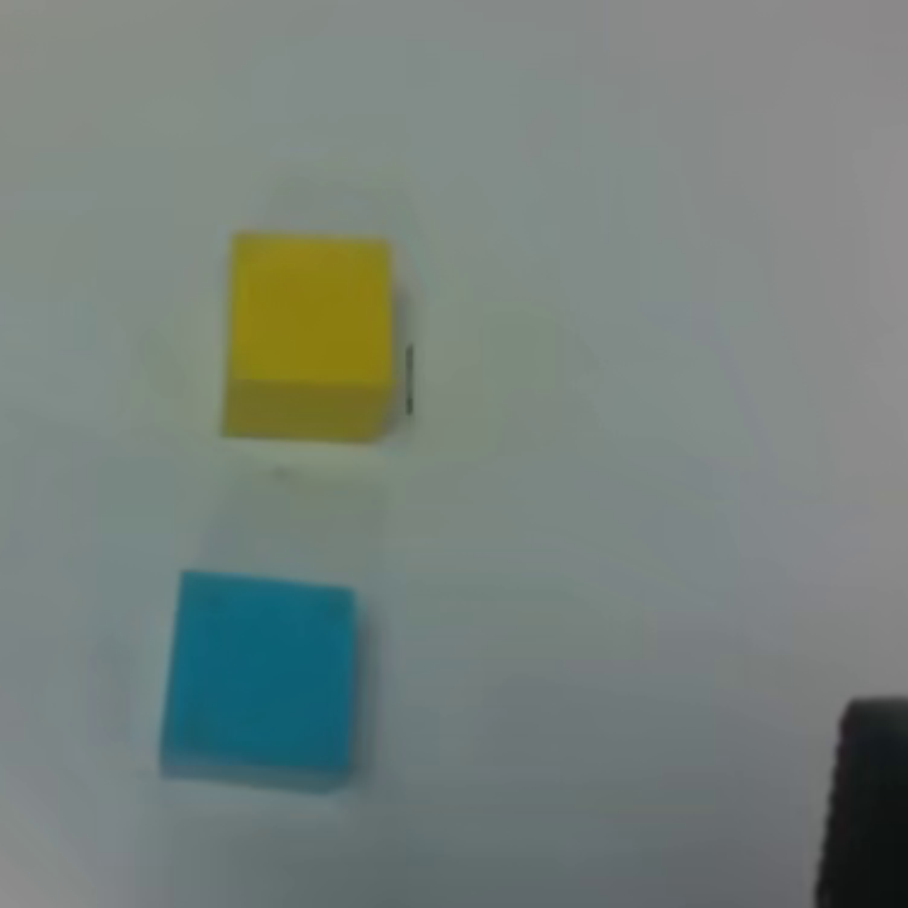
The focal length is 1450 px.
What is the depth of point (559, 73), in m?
0.415
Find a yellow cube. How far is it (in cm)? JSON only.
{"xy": [312, 334], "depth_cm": 33.5}
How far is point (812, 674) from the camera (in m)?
0.347
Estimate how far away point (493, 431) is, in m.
0.370
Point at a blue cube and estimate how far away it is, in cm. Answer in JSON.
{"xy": [257, 674], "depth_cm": 30.5}
